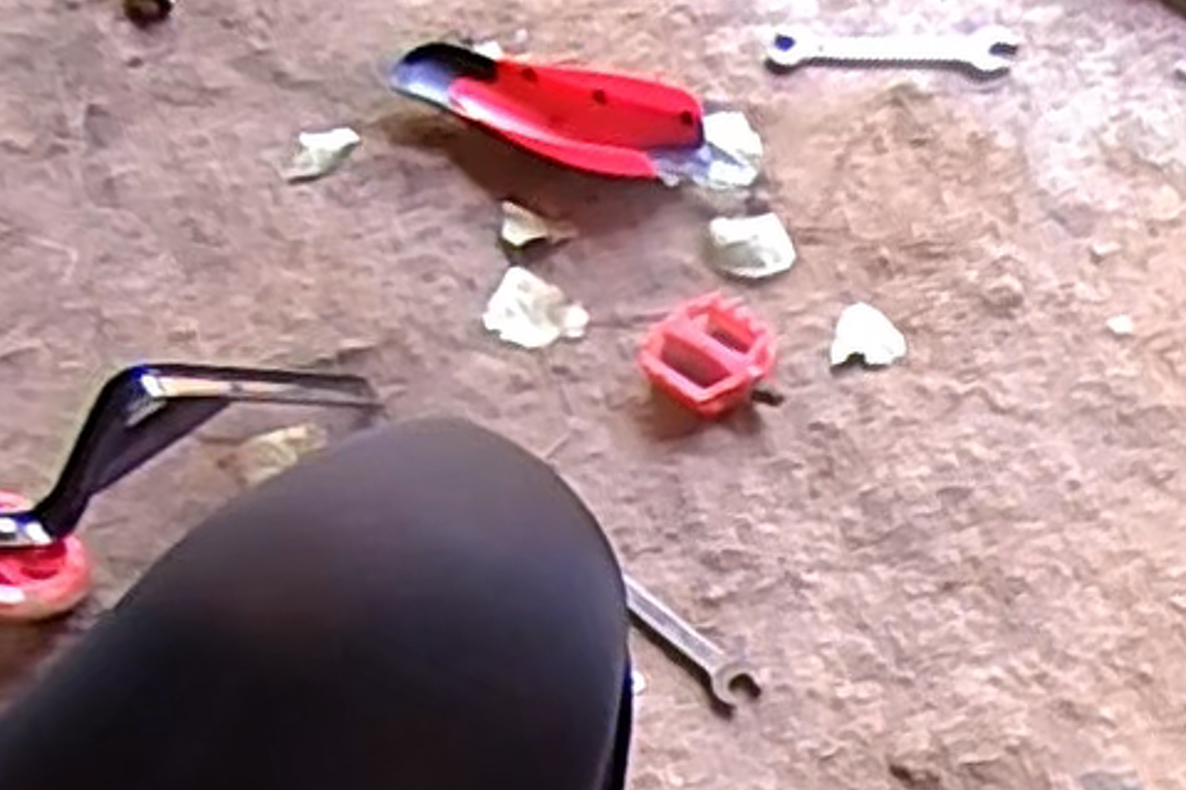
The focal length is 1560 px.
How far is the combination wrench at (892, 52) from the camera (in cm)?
115.1
